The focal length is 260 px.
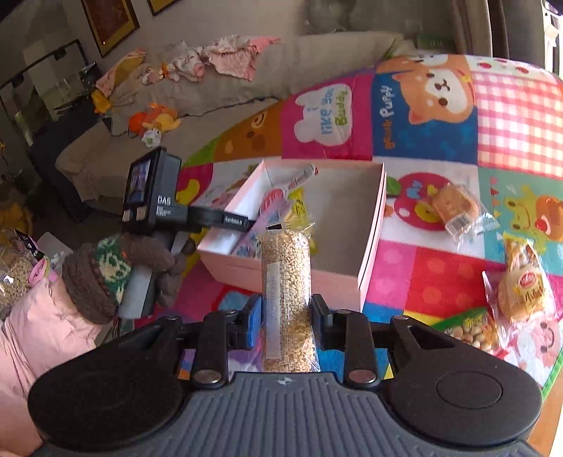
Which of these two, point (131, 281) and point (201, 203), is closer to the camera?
point (131, 281)

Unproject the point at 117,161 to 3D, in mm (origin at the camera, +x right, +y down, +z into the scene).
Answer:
(-1001, -463, 1275)

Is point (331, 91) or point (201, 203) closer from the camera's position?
point (331, 91)

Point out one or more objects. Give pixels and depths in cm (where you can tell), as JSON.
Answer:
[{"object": "clear puffed-grain packet", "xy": [287, 295]}, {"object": "pink cardboard box", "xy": [369, 246], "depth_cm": 26.8}]

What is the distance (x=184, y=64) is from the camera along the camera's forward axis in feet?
3.699

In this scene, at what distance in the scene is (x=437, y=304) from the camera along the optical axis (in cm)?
25.6

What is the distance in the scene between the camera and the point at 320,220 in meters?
0.386

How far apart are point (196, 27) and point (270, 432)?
1.847 metres

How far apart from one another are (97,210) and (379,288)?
86.59 inches

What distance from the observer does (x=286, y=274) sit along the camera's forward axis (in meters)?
0.129

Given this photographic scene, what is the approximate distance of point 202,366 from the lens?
2.37 inches

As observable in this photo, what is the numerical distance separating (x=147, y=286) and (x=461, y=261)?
376 mm

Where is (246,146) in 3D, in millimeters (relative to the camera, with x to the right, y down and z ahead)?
(-94, -219, 583)

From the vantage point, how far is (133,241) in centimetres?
24.2

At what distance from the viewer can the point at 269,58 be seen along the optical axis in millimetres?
993

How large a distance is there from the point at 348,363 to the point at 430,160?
0.448 meters

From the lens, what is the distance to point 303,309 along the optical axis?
124 millimetres
